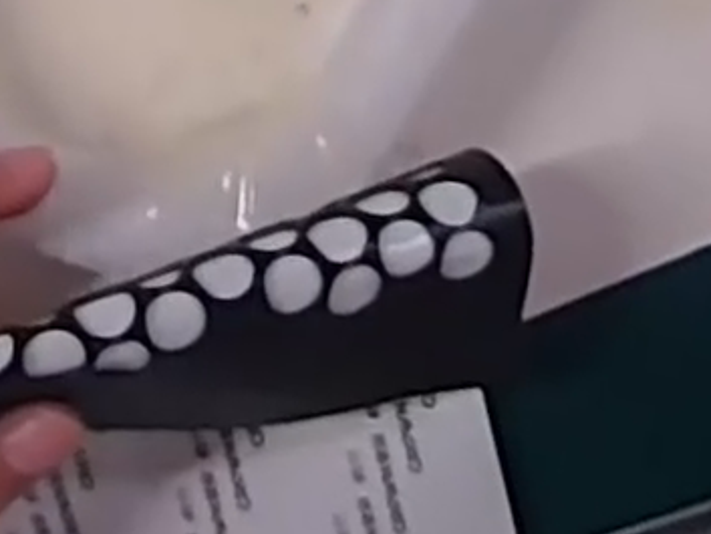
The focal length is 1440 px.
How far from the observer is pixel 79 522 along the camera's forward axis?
0.30 metres

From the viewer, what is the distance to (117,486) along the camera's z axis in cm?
29.9

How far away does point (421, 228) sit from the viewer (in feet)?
0.85

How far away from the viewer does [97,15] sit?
0.31 metres

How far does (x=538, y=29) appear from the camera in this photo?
30.5cm

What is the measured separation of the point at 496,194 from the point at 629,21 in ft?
0.21

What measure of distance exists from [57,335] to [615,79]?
0.443 feet

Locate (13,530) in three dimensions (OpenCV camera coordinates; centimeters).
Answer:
(-7.2, 5.6, 29.7)

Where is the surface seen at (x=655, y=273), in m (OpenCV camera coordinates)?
(0.062, 0.002, 0.309)

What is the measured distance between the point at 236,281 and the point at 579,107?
0.313 feet

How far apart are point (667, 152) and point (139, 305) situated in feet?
0.41

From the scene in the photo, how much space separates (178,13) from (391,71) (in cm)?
5.7

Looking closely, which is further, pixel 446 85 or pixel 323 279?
pixel 446 85

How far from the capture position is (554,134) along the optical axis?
0.31 metres

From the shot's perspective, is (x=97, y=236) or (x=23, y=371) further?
(x=97, y=236)

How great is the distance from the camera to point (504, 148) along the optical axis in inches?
11.94

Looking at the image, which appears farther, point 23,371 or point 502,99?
point 502,99

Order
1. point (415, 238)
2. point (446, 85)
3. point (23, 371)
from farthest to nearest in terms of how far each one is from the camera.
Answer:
1. point (446, 85)
2. point (415, 238)
3. point (23, 371)

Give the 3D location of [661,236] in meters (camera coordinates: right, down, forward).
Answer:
(0.063, -0.006, 0.308)

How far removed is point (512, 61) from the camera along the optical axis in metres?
0.30

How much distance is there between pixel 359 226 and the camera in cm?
25.7

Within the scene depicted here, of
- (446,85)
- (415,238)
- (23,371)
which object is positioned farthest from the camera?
(446,85)

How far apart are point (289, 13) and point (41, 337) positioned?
4.11 inches
